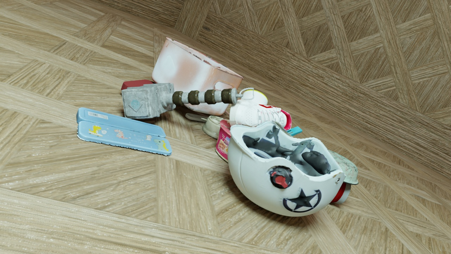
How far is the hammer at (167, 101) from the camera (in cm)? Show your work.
Opposite edges: (124, 113), (243, 94)
Actual size across the line of sight: about 31.5 cm
Apparent size = sqrt((243 - 124)^2 + (113 - 94)^2) = 121 px
Focal length: about 320 px
Depth = focal length * actual size / apparent size = 320 * 31.5 / 121 = 83.3 cm
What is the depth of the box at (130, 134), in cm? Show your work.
Opposite edges: (77, 124), (170, 143)
Actual size across the line of sight: about 21.4 cm
Apparent size = sqrt((170 - 77)^2 + (143 - 124)^2) = 95 px
Depth = focal length * actual size / apparent size = 320 * 21.4 / 95 = 72.1 cm
